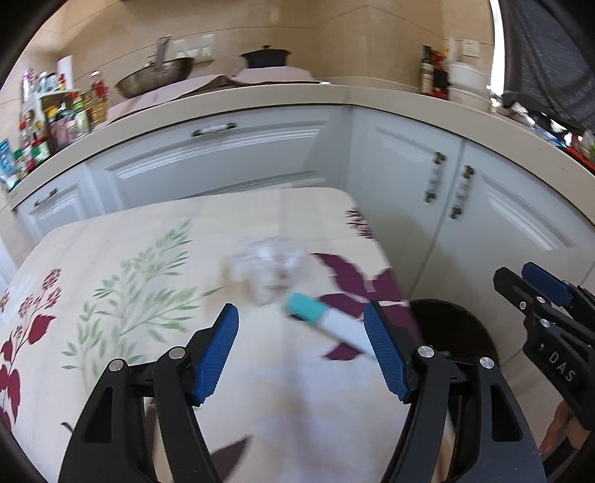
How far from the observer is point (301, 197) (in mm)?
339

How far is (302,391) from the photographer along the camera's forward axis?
133 millimetres

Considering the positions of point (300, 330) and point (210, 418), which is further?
point (300, 330)

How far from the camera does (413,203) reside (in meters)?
0.515

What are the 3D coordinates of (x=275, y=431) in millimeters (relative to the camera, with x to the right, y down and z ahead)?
(-16, 116, 111)

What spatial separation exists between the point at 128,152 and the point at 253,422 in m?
0.645

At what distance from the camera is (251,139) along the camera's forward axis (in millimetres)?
566

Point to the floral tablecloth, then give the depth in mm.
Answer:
(130, 282), 206 mm

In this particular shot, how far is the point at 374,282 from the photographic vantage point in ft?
0.679

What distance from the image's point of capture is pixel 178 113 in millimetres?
430

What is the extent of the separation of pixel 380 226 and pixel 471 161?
0.371 metres

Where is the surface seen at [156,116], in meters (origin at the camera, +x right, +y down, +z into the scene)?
(-0.357, -0.327, 0.407)

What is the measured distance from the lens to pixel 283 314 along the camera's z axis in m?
0.183

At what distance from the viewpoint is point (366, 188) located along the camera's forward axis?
68.5 centimetres

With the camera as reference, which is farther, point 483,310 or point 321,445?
point 483,310

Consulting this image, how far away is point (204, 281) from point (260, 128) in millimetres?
500

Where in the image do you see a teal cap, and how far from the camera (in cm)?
(305,306), 17.6 cm

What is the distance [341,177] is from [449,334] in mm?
600

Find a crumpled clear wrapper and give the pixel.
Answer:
(268, 268)

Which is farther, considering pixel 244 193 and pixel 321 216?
pixel 244 193
